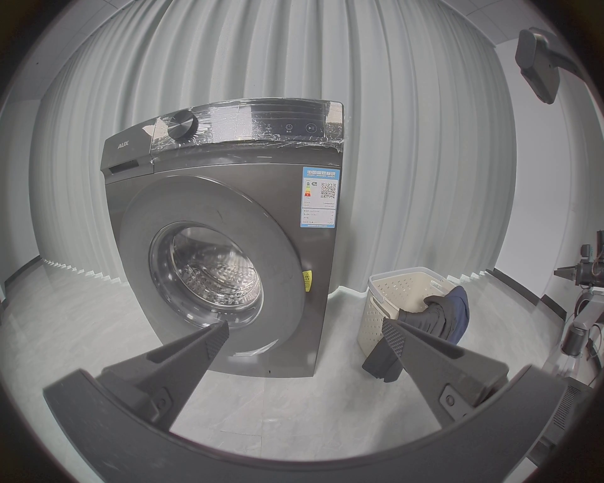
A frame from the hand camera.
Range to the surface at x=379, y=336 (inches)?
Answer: 20.7 inches.
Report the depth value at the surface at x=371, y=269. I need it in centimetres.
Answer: 98.0 centimetres.
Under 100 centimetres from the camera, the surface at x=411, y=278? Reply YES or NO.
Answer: YES.
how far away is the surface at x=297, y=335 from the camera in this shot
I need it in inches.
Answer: 16.5 inches.
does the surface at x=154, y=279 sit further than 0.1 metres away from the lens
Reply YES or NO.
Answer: YES.
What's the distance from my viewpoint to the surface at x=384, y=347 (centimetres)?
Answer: 43.4 centimetres.
